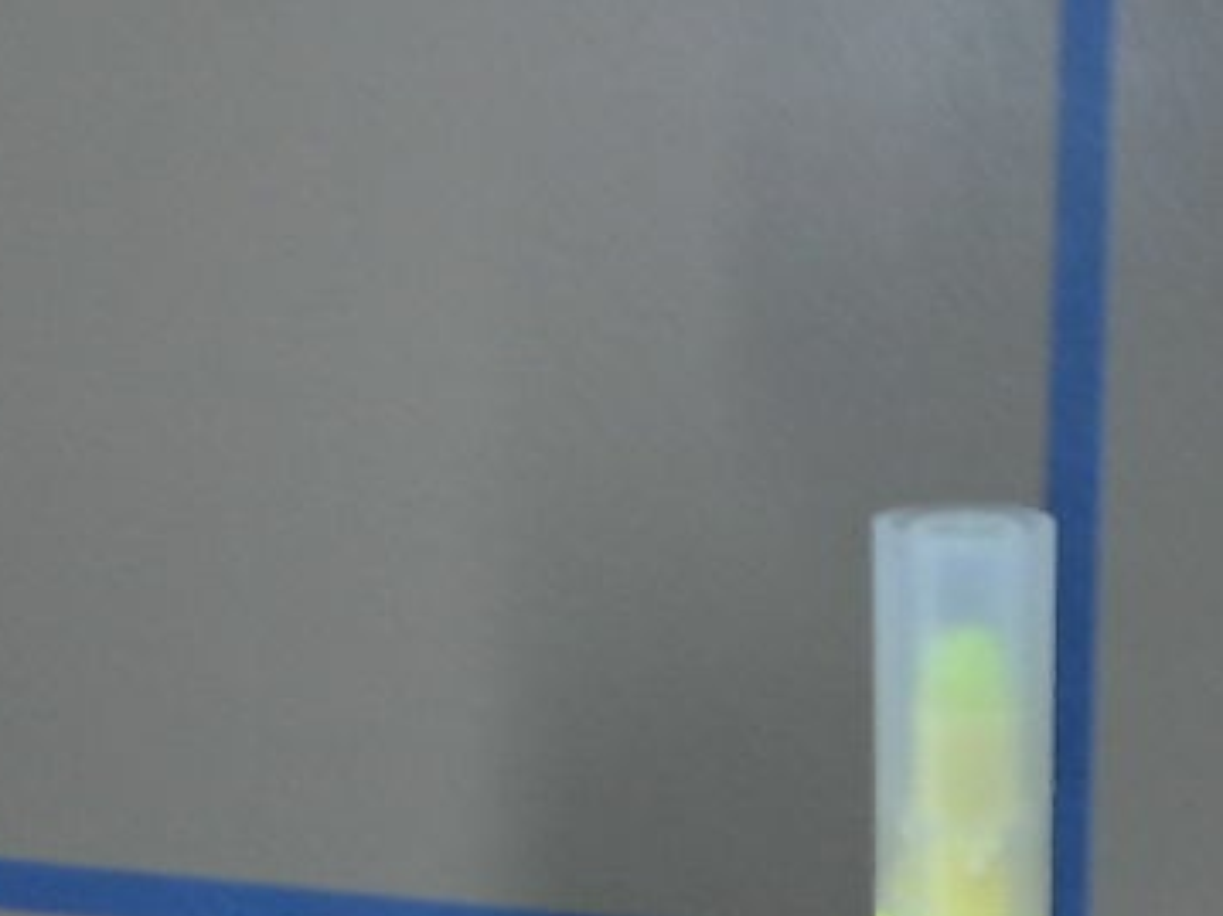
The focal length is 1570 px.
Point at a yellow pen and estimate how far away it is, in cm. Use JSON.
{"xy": [962, 570], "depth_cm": 14.0}
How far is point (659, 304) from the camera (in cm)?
30.2
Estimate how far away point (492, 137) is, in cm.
31.0
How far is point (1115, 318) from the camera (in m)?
0.288
